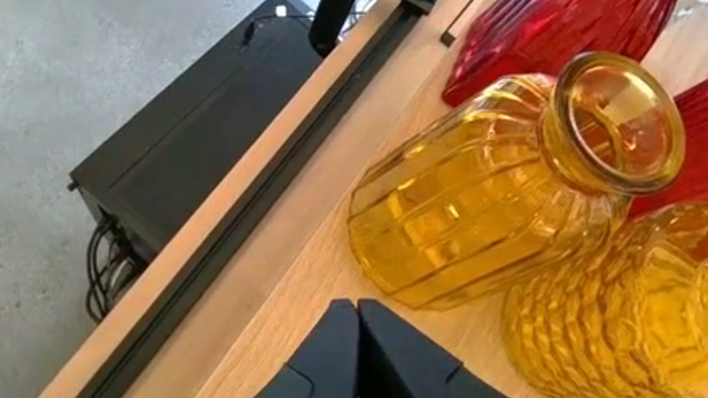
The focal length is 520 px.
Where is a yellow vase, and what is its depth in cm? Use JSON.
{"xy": [501, 192], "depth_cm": 14.1}
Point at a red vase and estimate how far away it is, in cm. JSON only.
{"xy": [594, 0], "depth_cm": 18.8}
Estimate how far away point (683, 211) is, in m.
0.17
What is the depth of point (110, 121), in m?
1.18
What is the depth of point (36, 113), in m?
1.15
